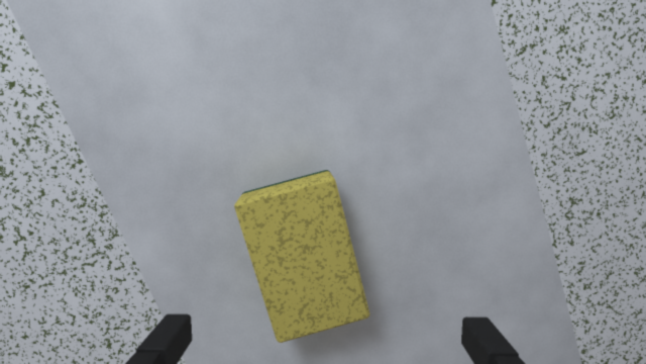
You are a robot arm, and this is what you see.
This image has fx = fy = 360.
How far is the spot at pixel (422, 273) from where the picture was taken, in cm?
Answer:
24.8
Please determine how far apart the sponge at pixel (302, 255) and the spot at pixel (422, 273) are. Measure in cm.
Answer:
9.2
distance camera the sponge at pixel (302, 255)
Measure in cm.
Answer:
20.7
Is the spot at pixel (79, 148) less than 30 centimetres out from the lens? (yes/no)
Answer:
Yes
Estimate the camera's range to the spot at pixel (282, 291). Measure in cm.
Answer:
21.0
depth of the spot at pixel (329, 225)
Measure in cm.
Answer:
20.5
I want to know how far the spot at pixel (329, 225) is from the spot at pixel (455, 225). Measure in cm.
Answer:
9.4
